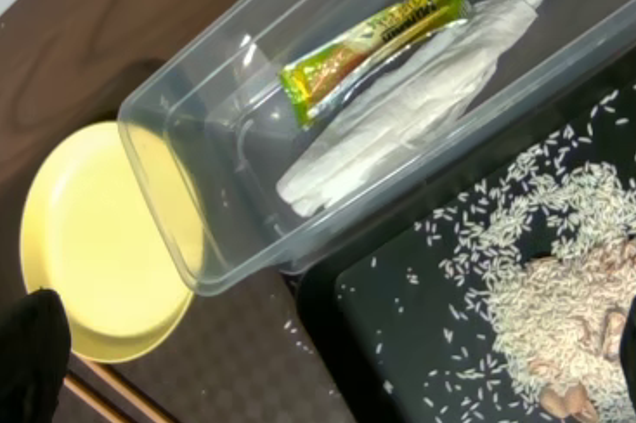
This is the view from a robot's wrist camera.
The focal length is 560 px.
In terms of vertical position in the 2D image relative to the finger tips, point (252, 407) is further down.
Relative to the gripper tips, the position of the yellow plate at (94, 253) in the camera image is higher.
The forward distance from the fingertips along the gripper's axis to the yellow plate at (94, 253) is 31 centimetres.
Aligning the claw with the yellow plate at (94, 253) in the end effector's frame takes 20 centimetres to the left and 21 centimetres down.
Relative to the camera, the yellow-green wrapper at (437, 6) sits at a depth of 35 centimetres.
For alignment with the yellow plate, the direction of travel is left.
